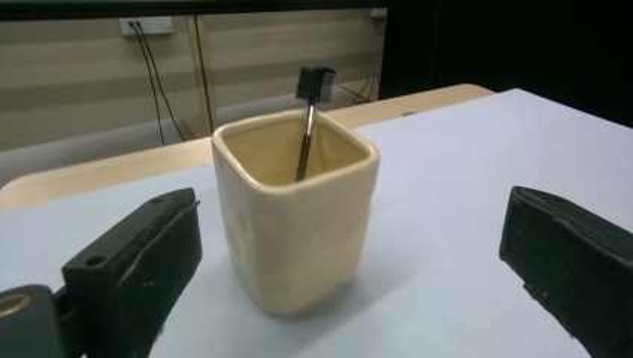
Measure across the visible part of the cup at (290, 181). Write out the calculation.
Physical span: about 13.2 cm
Edge pixels: (254, 118), (347, 281)
Span in pixels = sqrt((347 - 254)^2 + (281 - 118)^2) = 188 px
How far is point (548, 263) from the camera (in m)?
0.072
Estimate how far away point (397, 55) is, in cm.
139.8
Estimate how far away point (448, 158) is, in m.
0.398
